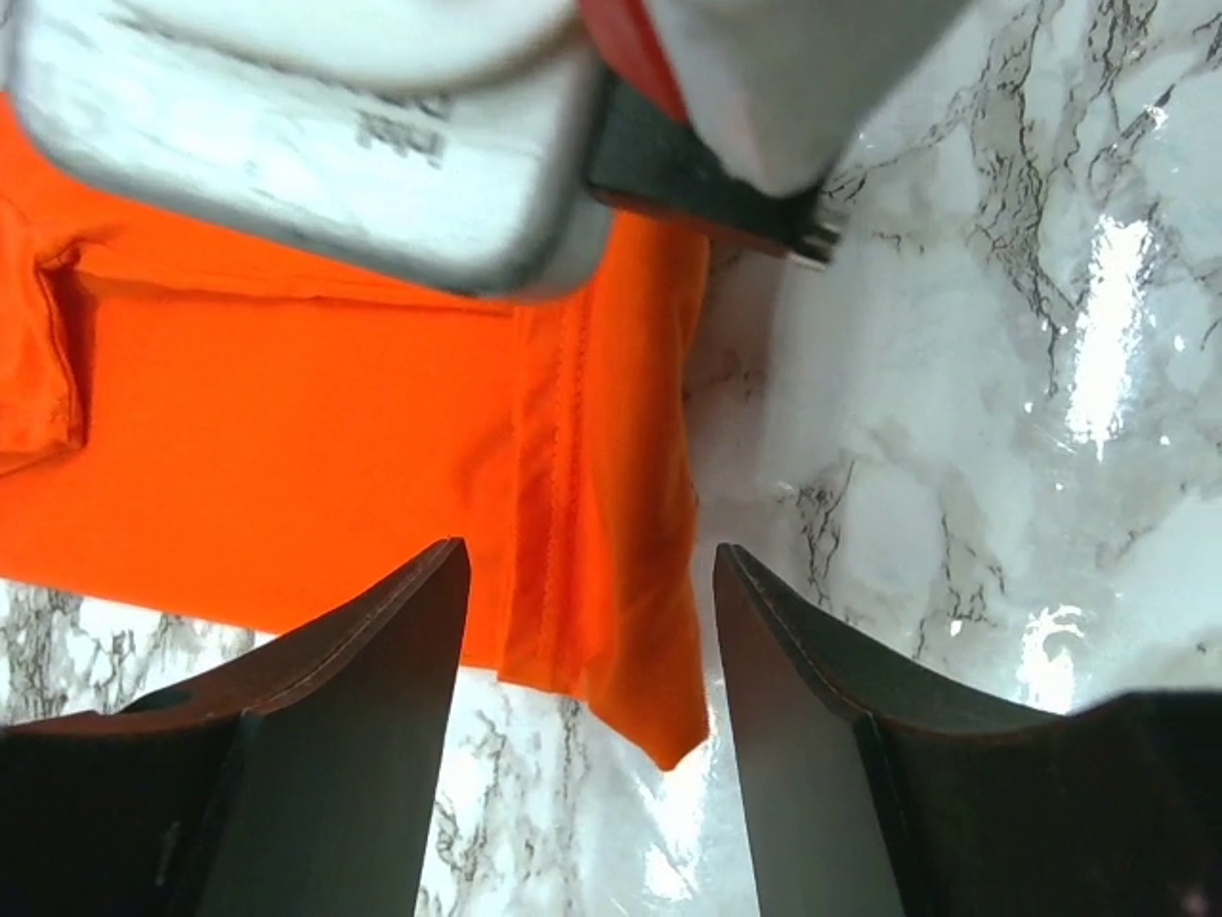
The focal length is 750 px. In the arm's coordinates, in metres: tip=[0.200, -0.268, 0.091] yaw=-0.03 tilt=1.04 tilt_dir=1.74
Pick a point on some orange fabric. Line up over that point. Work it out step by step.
Orange fabric: at (308, 419)
Going straight down, the gripper lands at: (619, 562)
Offset right in the picture: about -0.129 m
Offset up in the picture: about 0.050 m
Picture right, in the arm's axes = (cos(yaw), sin(yaw)) = (cos(-0.03), sin(-0.03)) = (1.000, -0.030)
Picture up, in the arm's axes = (-sin(yaw), cos(yaw)) = (0.030, 1.000)
Move = offset right * picture right + offset up * picture up = -0.129 * (1.000, -0.030) + 0.050 * (0.030, 1.000) = (-0.128, 0.054) m
New position = tip + move = (0.200, -0.268) + (-0.128, 0.054) = (0.072, -0.214) m
Length of the move = sqrt((-0.128)^2 + 0.054^2) = 0.139 m
Lined up to begin with (within 0.02 m)? 0.139 >= 0.02, so no
